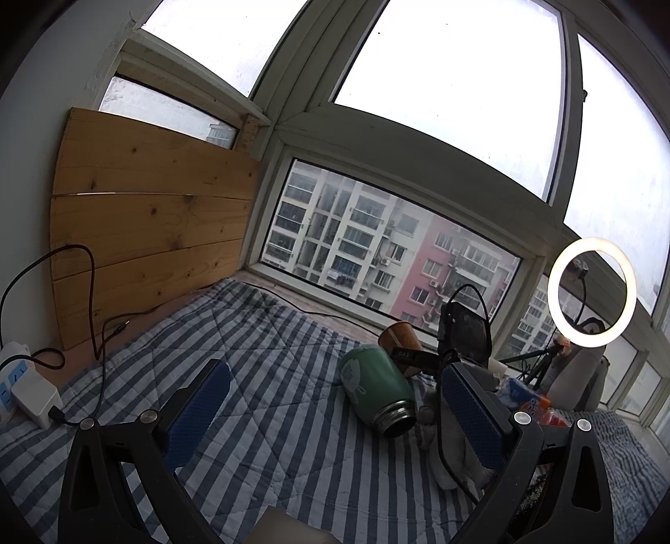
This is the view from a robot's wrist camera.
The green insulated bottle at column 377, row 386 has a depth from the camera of 11.5in.
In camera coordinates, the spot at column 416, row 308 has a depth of 25.4in.
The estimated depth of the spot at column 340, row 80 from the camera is 19.0in.
